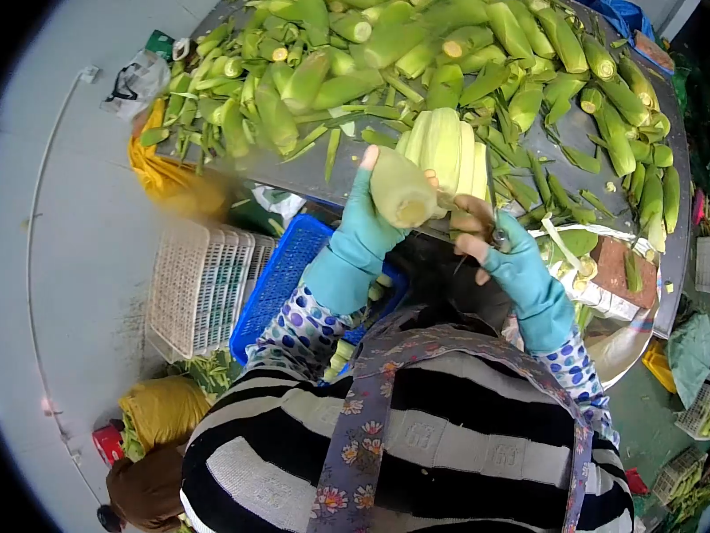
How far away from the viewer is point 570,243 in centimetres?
42.2

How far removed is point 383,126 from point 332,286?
1.477ft

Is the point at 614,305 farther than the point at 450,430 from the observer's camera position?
Yes

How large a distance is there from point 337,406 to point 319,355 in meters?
0.18

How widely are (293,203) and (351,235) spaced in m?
1.12

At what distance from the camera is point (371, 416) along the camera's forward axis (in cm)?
16.4

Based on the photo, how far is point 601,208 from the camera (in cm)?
42.8

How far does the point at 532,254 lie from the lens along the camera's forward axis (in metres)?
0.27

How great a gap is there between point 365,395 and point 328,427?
0.04m

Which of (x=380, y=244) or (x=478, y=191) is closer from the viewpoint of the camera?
(x=380, y=244)

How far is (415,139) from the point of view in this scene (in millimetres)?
460

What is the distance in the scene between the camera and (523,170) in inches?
20.14

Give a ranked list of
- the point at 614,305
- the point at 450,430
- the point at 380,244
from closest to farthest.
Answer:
the point at 450,430 → the point at 380,244 → the point at 614,305

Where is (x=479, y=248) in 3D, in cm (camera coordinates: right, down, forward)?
(14.0, -2.1, 28.5)

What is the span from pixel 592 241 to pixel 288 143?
0.77 metres

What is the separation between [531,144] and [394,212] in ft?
1.58

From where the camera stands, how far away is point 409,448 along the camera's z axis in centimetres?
14.2

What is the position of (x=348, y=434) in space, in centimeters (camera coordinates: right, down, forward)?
(-0.7, 10.8, 15.2)

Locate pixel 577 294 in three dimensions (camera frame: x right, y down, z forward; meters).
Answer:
(0.500, 0.066, 0.464)

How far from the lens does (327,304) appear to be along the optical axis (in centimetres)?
34.5

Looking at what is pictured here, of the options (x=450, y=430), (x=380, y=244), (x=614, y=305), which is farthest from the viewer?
(x=614, y=305)

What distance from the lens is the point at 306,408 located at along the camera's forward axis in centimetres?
17.5
